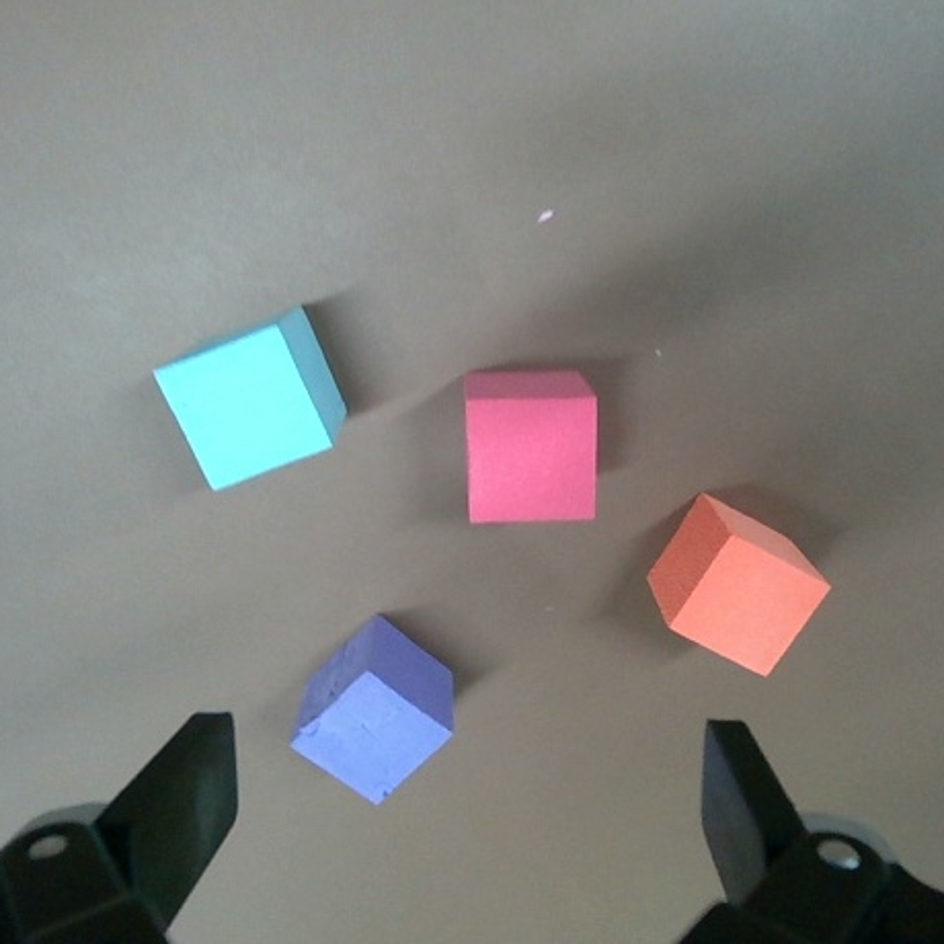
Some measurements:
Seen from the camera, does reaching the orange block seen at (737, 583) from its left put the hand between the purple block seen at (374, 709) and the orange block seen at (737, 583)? yes
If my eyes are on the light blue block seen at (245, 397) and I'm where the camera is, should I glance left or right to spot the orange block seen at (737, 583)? right
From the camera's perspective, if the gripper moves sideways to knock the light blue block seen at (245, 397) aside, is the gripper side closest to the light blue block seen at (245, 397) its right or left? left
